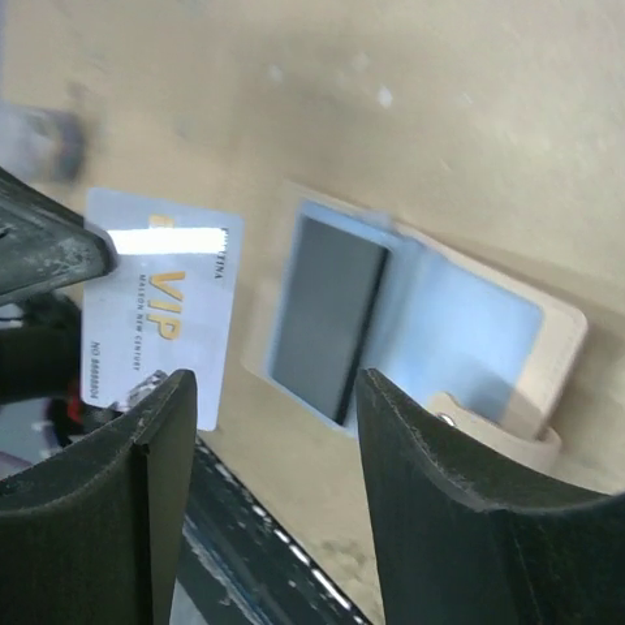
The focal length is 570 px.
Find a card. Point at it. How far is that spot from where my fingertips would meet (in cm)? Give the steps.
Where the fingertips would meet: pixel (275, 379), depth ≈ 15.0 cm
Card: pixel (158, 306), depth ≈ 19.8 cm
Forward = object depth - fingertip depth = 19.8 - 15.0 = 4.8 cm
Right of the fingertips ≈ -4.2 cm
Down from the fingertips ≈ -2.1 cm
Distance = √(forward² + right² + down²) = √(4.8² + (-4.2)² + (-2.1)²) = 6.7 cm
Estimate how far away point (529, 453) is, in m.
0.19
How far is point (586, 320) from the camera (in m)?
0.19
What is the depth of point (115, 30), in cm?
39.3
